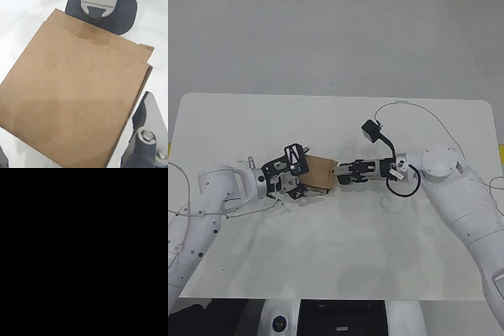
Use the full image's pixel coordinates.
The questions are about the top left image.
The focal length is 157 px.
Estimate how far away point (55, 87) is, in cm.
9.7
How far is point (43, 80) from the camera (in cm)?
10.0
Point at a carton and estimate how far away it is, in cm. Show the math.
Pixel: (74, 94)
Edge pixels: (21, 53), (128, 120)
Size in the image = sqrt((128 - 21)^2 + (120 - 53)^2) = 126 px
Real size: about 8.0 cm
Distance from the camera = focal length * real size / size in the image = 157 * 8.0 / 126 = 10.0 cm
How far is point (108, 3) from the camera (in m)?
0.09
